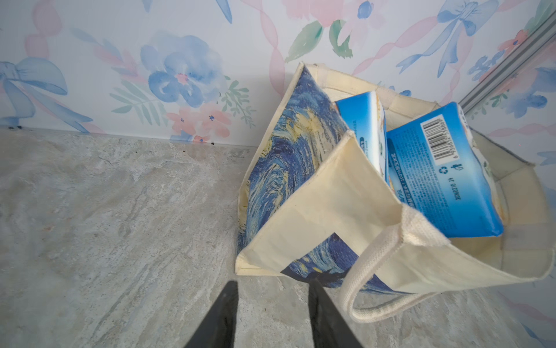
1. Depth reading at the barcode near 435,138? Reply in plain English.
The barcode near 435,138 is at a depth of 20.3 centimetres.
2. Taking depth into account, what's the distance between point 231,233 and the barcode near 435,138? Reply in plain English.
Point 231,233 and the barcode near 435,138 sit about 33.7 centimetres from each other.
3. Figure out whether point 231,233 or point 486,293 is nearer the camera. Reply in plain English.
For point 486,293 versus point 231,233, closer to the camera is point 231,233.
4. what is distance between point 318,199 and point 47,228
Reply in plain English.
distance from point 318,199 to point 47,228 is roughly 41.0 centimetres
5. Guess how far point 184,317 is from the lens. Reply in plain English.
Point 184,317 sits 28.4 centimetres from the camera.
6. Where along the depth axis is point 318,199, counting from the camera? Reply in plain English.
The estimated depth of point 318,199 from the camera is 16.2 centimetres.
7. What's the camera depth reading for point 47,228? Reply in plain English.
From the viewpoint of this photo, point 47,228 is 29.6 centimetres away.
